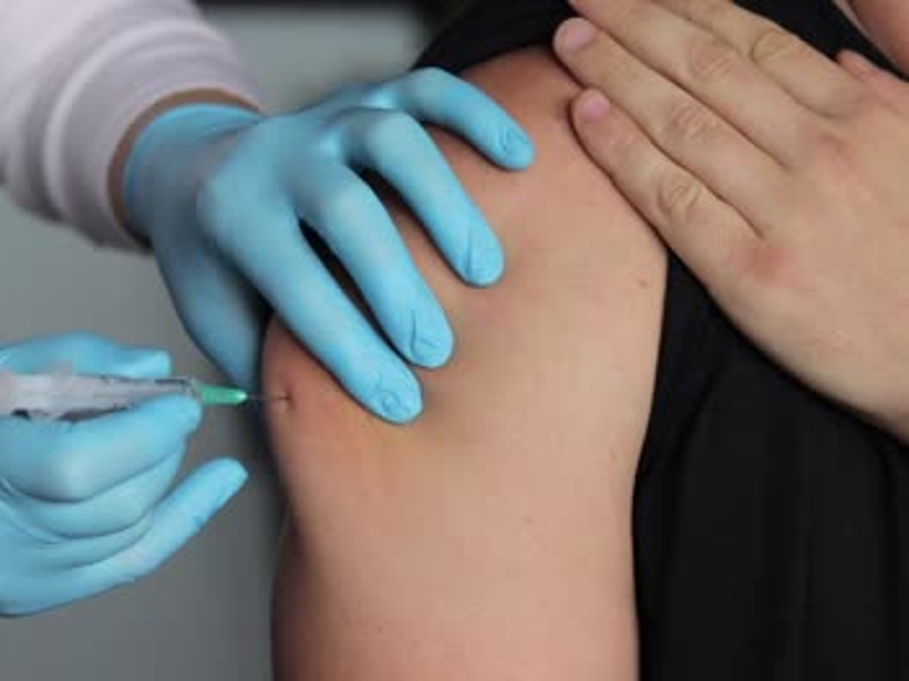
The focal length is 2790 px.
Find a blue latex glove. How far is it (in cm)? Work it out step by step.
Pixel: (311, 179)
Edge pixels: (140, 230), (481, 215)
Span in pixels = √((481 - 140)² + (230 - 215)²) = 341 px
Actual span ≈ 14.5 cm
Depth = focal length × actual span / span in pixels = 2790 × 14.5 / 341 = 118.6 cm
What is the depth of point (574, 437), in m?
1.07
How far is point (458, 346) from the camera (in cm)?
109.5
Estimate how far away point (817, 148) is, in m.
1.07
